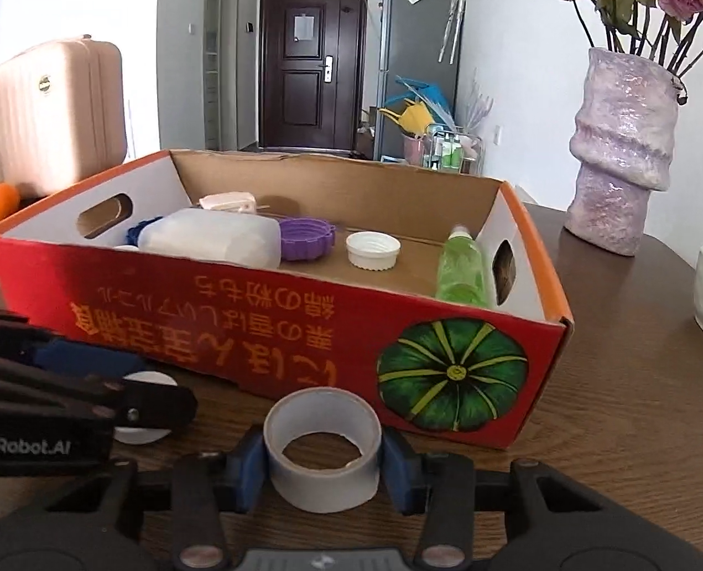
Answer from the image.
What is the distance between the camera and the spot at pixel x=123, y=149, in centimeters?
Maybe 56 cm.

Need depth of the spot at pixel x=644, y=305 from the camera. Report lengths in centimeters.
Roughly 32 cm.

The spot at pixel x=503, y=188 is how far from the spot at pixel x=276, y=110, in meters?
Around 4.68 m.

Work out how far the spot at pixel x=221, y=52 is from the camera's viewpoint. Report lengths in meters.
The depth is 3.43 m.

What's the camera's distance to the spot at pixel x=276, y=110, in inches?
Around 175 in.

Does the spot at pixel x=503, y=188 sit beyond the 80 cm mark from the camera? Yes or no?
no

